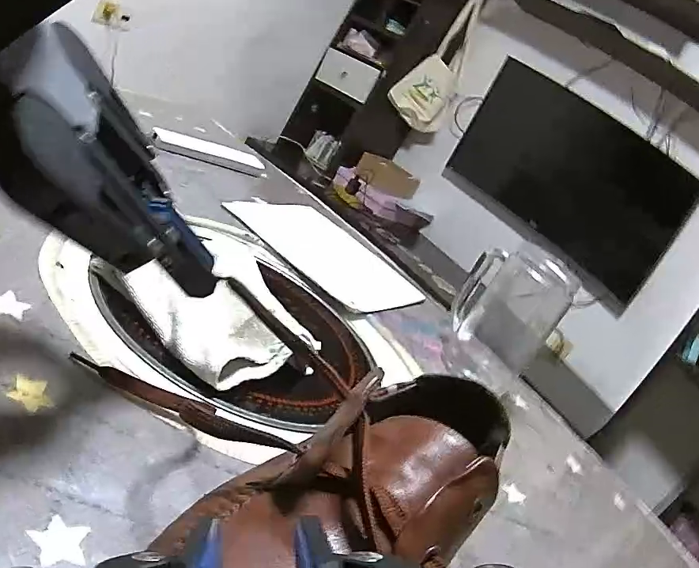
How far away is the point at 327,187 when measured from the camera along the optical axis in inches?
100.58

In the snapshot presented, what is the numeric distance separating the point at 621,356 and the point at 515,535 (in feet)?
6.77

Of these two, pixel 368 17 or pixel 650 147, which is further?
pixel 368 17

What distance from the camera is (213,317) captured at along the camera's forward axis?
378 mm

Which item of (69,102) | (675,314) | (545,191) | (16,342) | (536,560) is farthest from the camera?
(545,191)

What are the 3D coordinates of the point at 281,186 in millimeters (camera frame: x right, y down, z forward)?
(-88, -130, 772)

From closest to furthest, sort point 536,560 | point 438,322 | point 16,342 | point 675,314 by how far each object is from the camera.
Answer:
point 16,342 → point 536,560 → point 438,322 → point 675,314

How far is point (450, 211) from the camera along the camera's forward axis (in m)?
2.68

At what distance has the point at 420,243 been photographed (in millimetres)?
2632

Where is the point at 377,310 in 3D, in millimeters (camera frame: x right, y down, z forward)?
(27, 25, 563)

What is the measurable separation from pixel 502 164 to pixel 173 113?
6.287 feet

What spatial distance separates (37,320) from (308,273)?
0.29 m

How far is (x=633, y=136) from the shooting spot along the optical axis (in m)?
2.15

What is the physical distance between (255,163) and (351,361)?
384 mm

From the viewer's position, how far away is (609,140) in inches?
87.19

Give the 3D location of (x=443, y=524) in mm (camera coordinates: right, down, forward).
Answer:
(35, 82, 193)

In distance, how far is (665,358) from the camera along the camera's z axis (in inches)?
69.39

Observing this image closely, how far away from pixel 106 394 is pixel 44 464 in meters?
0.06

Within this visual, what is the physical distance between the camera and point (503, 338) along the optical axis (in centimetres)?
52.1

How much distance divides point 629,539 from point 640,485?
1.85 m

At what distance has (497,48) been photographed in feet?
8.29

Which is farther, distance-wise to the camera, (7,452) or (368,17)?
(368,17)

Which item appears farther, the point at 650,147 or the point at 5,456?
the point at 650,147
